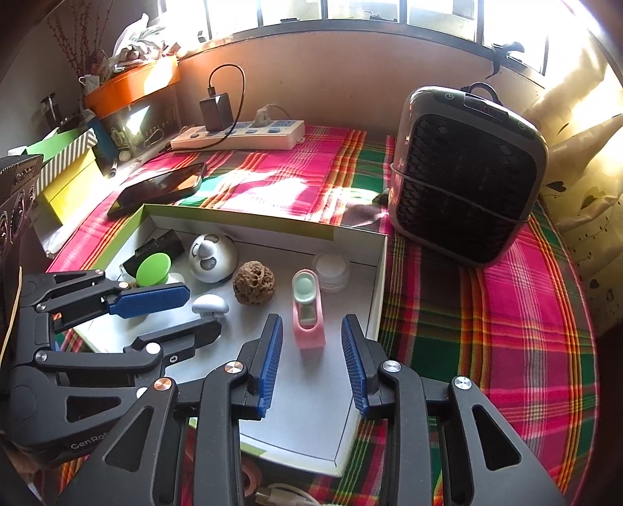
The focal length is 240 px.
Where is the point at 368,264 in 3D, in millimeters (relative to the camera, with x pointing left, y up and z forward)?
(-45, -2, 180)

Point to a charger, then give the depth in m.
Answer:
(216, 113), 0.326 m

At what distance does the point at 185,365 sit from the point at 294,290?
3.70 inches

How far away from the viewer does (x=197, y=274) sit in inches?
6.68

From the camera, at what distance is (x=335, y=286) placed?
0.162 meters

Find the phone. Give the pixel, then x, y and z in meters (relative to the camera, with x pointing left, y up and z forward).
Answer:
(159,188), at (0.205, 0.100, 0.272)

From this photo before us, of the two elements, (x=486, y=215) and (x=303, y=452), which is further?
(x=486, y=215)

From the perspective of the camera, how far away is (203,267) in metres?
0.170

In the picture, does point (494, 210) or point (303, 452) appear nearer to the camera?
point (303, 452)

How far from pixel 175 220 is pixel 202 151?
8.94 inches

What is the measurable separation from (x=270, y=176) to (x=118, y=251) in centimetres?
19.5

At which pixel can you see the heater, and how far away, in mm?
[463, 175], 129 mm

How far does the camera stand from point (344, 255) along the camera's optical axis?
0.588ft

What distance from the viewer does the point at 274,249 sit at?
197mm

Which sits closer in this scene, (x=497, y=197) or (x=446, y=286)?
(x=497, y=197)

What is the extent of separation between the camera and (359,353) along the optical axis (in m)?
0.087

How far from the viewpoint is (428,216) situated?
0.165 meters

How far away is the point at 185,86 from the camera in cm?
42.6

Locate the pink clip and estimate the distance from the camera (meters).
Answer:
(308, 311), 0.140 meters

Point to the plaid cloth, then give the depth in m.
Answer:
(486,311), 0.152 m

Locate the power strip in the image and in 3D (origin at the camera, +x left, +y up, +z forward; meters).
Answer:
(237, 135), at (0.114, 0.199, 0.331)

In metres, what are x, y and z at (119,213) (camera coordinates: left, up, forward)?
(0.270, 0.068, 0.256)

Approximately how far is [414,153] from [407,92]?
29.9 cm
